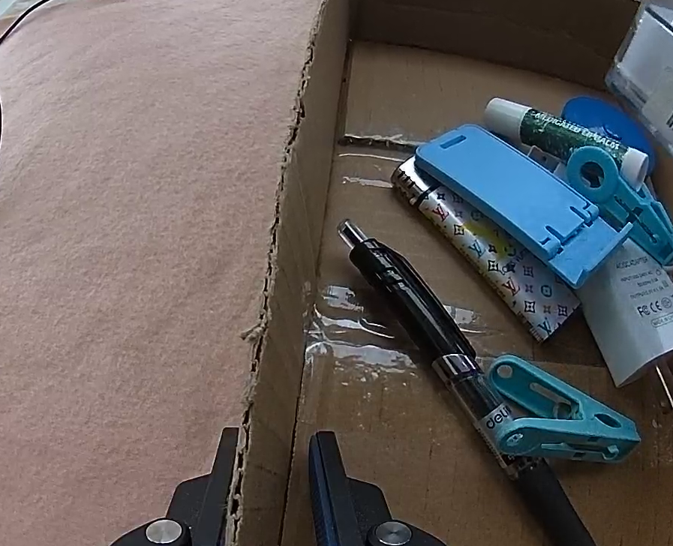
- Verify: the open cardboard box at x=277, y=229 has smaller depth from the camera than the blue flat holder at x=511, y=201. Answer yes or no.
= yes
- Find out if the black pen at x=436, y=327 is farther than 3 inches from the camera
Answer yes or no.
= yes
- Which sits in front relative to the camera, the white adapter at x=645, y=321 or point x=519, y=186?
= white adapter at x=645, y=321
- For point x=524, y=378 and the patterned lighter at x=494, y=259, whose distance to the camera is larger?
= patterned lighter at x=494, y=259
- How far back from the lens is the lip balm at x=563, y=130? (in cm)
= 15.9
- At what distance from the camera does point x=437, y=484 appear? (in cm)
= 12.3
